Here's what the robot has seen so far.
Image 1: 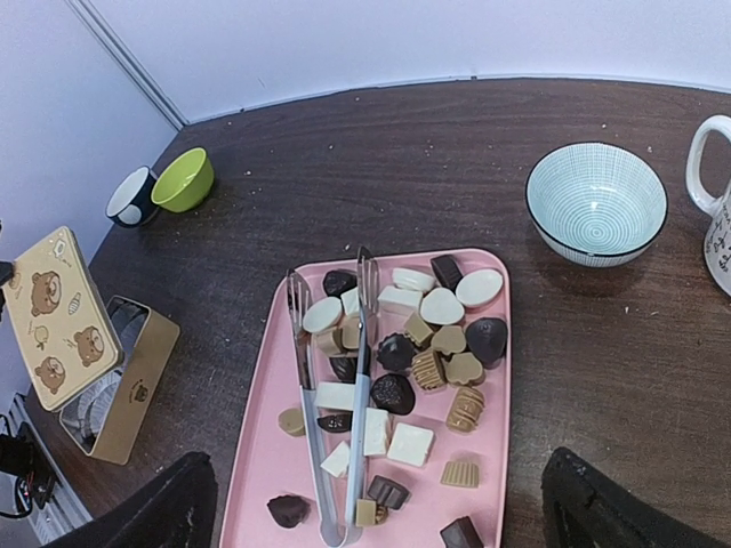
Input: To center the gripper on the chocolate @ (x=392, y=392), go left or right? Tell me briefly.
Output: Right, as far as I can tell.
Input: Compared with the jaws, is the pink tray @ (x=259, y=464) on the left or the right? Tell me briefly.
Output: Should be left.
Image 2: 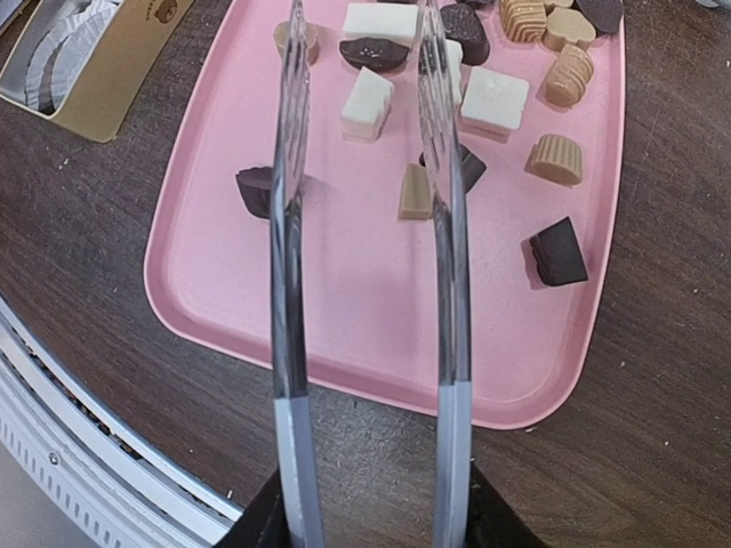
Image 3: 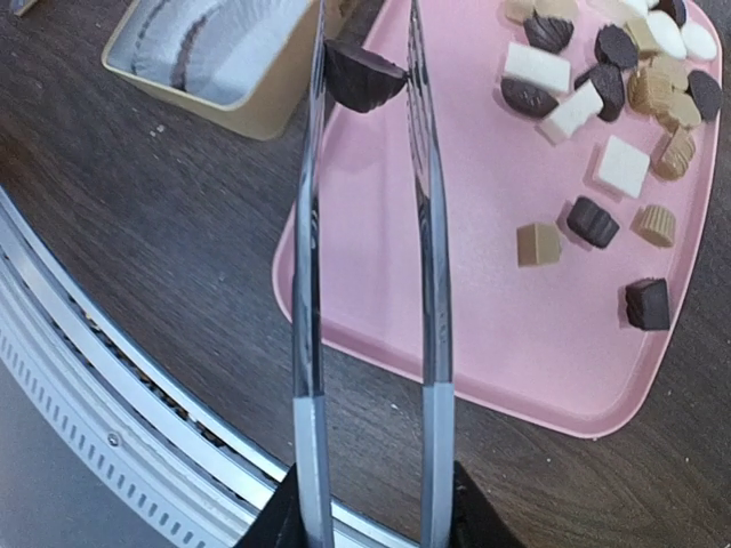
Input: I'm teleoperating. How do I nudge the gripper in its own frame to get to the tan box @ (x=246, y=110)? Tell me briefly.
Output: About 2 in left, 4 in up and 5 in forward.
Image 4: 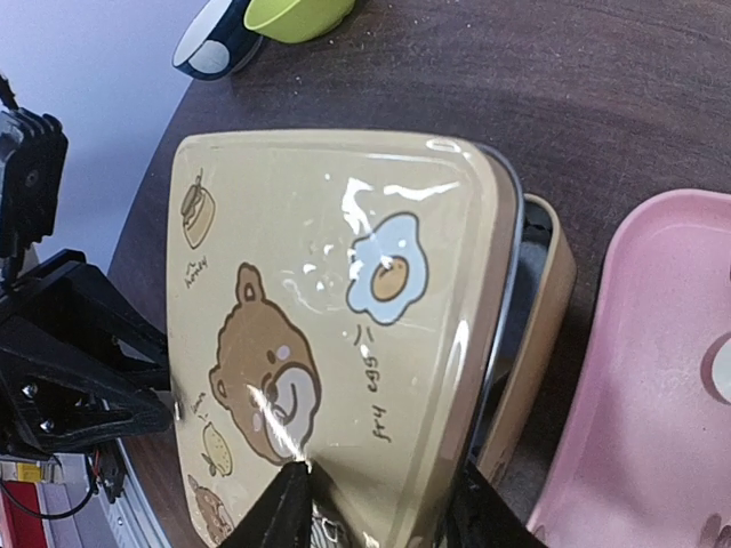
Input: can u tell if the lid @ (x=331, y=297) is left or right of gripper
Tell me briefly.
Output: Left, no doubt.
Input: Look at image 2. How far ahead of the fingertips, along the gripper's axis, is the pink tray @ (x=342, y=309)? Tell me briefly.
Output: About 4 in, forward only.
